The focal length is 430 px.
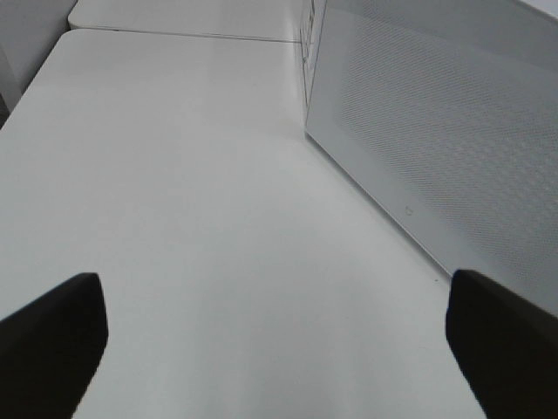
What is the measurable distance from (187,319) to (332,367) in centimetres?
12.8

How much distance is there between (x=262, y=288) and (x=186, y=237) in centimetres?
9.5

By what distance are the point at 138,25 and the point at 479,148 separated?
0.58 metres

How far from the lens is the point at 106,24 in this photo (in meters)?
0.70

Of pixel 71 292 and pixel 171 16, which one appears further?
pixel 171 16

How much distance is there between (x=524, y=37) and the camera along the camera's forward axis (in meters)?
0.27

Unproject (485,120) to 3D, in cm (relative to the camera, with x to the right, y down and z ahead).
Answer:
(15.2, -5.2, 31.8)

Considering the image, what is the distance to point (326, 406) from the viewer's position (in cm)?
33.2

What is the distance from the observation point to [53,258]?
40.2 centimetres

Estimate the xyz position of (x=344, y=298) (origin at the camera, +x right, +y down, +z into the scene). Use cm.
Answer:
(6.2, 9.9, 39.6)

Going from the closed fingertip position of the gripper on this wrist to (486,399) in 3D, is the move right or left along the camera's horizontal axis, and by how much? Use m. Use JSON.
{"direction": "right", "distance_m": 0.050}

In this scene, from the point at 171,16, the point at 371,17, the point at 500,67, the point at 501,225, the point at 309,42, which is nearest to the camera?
the point at 500,67

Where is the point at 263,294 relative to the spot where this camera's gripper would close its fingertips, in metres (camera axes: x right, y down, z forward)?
(-0.012, 0.063, 0.272)

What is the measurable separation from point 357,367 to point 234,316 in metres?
0.11

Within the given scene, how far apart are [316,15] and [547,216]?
33.9cm

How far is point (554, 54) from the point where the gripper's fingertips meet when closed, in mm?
245

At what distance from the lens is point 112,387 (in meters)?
0.33

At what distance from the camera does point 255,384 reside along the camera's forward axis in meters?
0.34

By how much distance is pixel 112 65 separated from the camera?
623 millimetres

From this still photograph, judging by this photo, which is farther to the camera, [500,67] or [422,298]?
[422,298]

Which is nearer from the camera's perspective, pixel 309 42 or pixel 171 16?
pixel 309 42

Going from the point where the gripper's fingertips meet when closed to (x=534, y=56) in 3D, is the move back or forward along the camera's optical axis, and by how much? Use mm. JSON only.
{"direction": "forward", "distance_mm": 151}

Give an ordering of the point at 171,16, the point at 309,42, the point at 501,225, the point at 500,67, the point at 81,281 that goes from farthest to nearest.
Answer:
the point at 171,16 → the point at 309,42 → the point at 501,225 → the point at 500,67 → the point at 81,281

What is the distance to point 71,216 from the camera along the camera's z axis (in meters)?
0.44

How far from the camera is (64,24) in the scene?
2.263 feet

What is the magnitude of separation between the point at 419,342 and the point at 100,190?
0.35 meters

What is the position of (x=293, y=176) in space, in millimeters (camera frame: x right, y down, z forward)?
(19, -16, 499)
